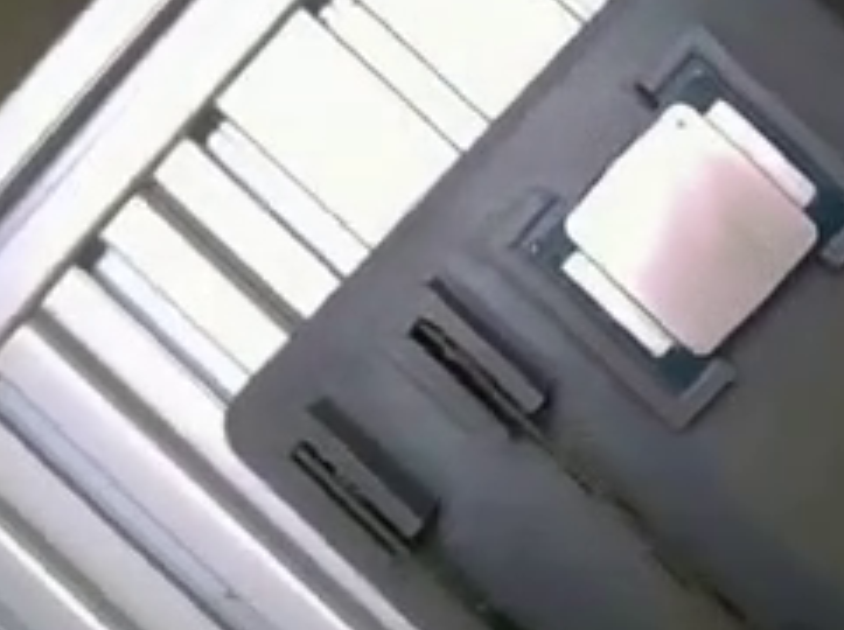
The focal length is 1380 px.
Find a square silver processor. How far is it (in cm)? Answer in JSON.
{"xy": [691, 222], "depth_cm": 28.7}
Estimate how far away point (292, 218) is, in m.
0.318
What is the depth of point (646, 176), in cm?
28.7
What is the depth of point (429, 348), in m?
0.284
